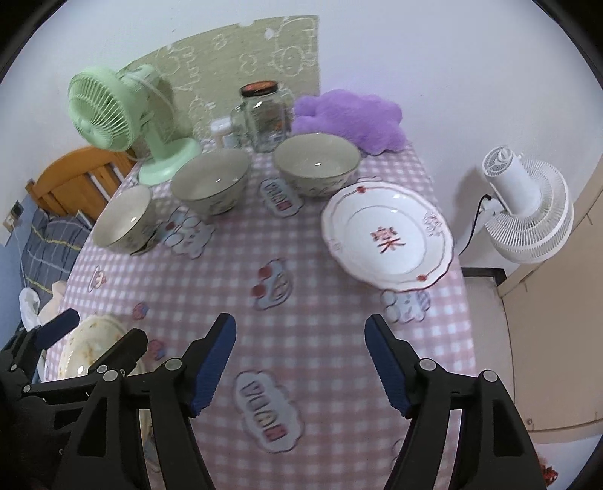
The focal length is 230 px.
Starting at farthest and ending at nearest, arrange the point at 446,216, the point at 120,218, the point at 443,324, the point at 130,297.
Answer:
the point at 446,216 > the point at 120,218 > the point at 130,297 > the point at 443,324

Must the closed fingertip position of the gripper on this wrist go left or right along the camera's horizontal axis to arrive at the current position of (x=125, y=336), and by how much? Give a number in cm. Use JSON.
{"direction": "left", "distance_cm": 11.1}

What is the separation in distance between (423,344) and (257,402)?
192 mm

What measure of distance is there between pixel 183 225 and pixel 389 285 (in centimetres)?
31.8

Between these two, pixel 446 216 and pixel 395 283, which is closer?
pixel 395 283

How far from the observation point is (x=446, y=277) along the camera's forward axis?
0.265m

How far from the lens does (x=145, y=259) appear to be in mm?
315

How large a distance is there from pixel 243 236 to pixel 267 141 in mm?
217

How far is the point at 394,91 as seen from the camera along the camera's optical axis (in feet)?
1.237

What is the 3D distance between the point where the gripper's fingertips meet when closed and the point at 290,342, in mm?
124

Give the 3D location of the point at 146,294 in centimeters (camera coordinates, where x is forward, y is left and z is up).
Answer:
(28.1, 22.3, -5.2)

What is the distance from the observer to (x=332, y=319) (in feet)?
0.823

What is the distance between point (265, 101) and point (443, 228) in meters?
0.358

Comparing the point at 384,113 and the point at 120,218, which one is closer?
the point at 120,218

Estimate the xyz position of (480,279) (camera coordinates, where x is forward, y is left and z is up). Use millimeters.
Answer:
(1005, -1009, -119)

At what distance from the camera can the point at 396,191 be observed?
12.37 inches

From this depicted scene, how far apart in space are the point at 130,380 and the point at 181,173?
0.337m

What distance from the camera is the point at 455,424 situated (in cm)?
16.5

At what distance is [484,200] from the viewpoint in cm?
41.3

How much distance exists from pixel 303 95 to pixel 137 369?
1.840ft

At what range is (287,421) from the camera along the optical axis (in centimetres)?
19.4

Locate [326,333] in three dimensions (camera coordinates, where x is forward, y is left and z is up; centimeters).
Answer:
(24.3, -2.9, -8.2)

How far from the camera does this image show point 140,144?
1.673ft

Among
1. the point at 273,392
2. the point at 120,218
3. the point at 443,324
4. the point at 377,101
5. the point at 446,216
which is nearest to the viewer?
the point at 273,392

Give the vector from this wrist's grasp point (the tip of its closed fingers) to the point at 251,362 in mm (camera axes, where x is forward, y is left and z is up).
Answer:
(101, 53, -75)

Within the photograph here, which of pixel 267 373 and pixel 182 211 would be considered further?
pixel 182 211

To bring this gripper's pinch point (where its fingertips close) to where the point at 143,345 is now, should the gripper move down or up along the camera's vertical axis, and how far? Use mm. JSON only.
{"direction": "down", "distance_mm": 21}
